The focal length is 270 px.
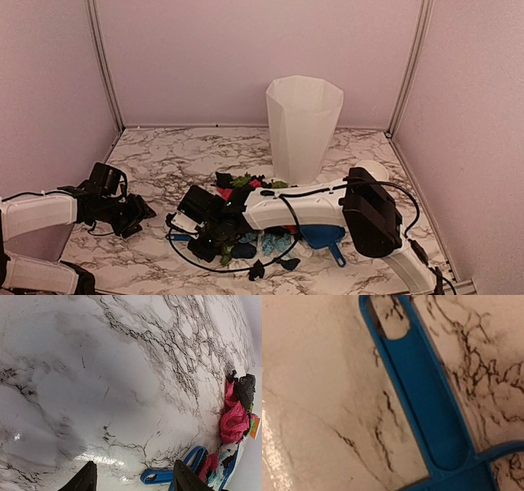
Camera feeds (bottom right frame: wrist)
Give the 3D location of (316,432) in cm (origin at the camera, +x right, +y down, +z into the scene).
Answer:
(-2.8, 1.5, 9.6)

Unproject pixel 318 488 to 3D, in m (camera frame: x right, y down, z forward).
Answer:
(-0.028, 0.036, 0.093)

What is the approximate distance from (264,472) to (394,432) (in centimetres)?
5.3

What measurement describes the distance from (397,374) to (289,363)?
0.042 m

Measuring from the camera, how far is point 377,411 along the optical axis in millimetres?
98

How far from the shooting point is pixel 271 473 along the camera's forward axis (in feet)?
0.303

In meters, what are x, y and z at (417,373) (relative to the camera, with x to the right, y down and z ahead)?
(0.009, -0.007, 0.100)

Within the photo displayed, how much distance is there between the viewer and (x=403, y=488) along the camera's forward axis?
95mm

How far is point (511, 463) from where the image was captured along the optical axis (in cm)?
9.8

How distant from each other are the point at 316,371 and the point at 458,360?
5.5 cm

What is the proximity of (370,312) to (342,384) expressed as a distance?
0.031 m

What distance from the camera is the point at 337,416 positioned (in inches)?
3.81

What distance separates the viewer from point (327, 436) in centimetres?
9.6

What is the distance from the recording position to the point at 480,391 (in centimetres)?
10.1

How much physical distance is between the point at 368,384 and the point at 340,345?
0.019 metres

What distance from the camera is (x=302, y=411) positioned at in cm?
9.6

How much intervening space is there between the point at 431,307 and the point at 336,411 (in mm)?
56

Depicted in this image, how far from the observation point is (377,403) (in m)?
0.098
